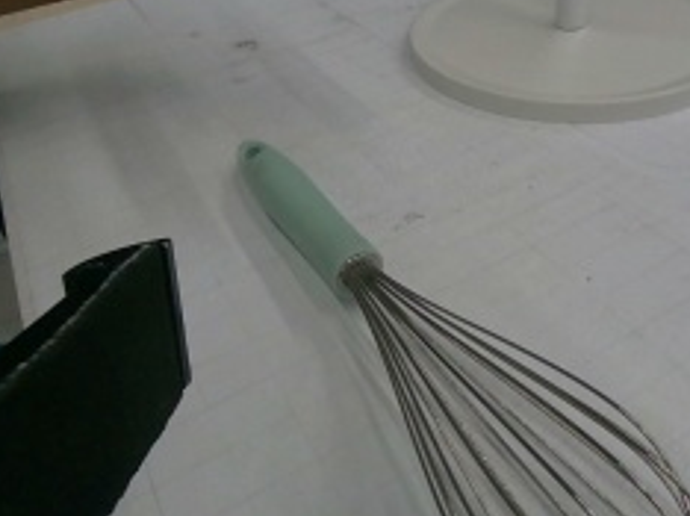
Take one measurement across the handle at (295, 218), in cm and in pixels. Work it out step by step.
Actual size ≈ 2.2 cm
Edge pixels: (282, 231), (320, 195)
Size in the image = √((320 − 282)² + (231 − 195)²) = 52 px
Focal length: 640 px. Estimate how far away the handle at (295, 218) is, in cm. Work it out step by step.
Distance from the camera = focal length × actual size / size in the image = 640 × 2.2 / 52 = 27.1 cm
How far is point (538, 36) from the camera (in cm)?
40.7
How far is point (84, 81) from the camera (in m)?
0.428
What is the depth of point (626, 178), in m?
0.304
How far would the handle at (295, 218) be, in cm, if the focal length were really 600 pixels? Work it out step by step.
Distance from the camera = focal length × actual size / size in the image = 600 × 2.2 / 52 = 25.4 cm
